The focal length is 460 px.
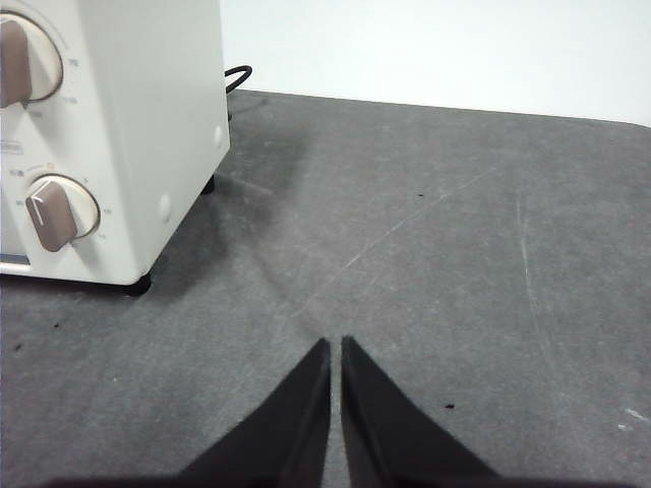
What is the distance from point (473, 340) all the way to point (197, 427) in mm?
172

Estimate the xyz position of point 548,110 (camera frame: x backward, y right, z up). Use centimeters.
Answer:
(-67.7, 31.6, 19.5)

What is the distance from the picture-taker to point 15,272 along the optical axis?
0.274m

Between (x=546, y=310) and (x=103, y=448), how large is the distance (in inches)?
11.13

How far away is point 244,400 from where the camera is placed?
0.804ft

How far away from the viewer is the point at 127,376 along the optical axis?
25.2 centimetres

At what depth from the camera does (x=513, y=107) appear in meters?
0.681

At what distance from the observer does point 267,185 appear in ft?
1.465

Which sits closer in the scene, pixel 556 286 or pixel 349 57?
pixel 556 286

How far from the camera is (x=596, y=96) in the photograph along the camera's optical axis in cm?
65.9

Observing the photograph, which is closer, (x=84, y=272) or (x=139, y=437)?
(x=139, y=437)

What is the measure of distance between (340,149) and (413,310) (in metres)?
0.272

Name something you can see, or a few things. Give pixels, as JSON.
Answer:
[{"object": "black cable", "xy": [245, 71]}]

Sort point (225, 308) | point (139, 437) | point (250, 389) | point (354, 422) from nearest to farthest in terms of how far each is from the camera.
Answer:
point (354, 422) < point (139, 437) < point (250, 389) < point (225, 308)

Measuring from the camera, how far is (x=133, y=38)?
9.17 inches

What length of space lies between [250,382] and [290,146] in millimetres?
331

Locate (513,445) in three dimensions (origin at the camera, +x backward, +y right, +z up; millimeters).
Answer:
(-235, 91, -104)

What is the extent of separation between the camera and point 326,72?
0.672 metres
